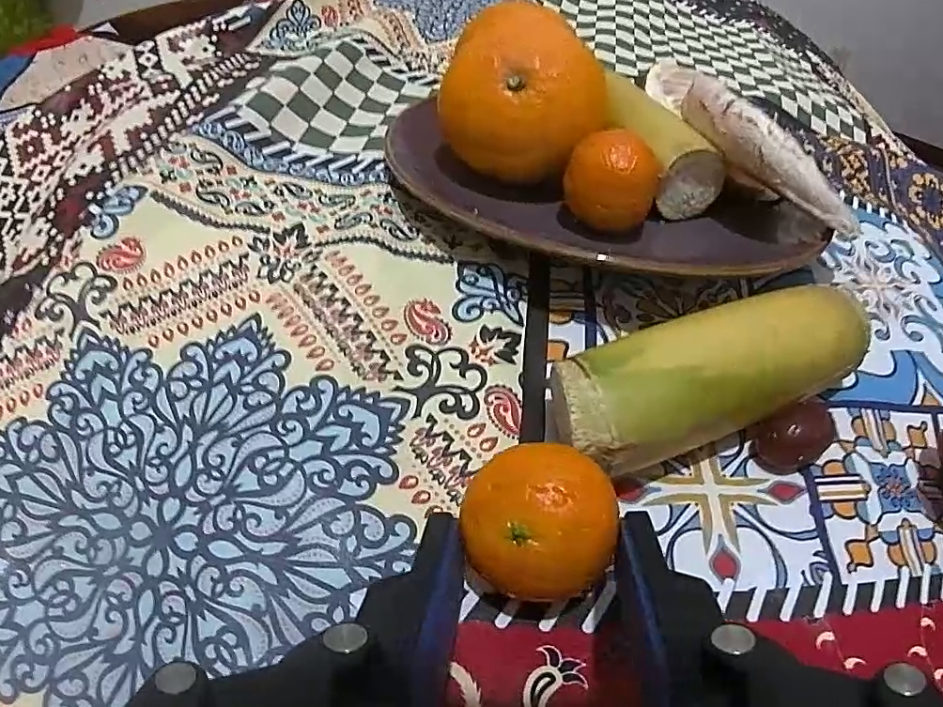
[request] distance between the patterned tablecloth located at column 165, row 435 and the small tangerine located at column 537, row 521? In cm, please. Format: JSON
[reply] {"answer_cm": 10.3}
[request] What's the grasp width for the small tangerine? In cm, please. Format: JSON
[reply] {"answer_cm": 3.3}
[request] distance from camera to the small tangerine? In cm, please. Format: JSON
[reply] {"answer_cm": 11.0}
